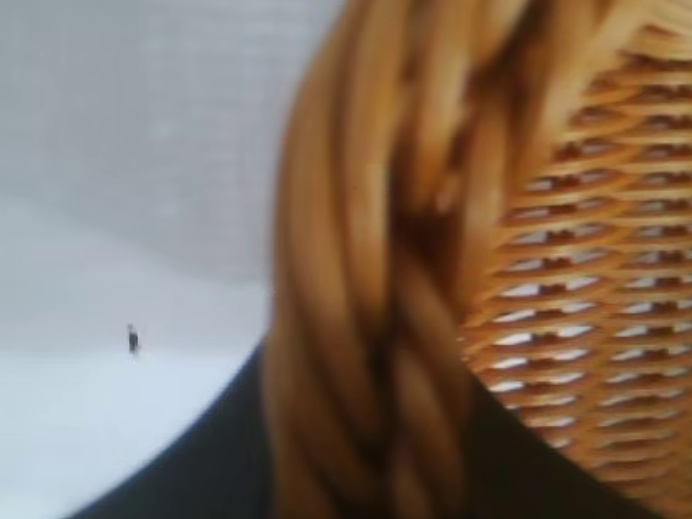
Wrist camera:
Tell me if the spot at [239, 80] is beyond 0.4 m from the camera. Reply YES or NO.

NO

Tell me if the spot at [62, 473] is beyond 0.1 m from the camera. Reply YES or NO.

YES

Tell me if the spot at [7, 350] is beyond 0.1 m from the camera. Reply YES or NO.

YES

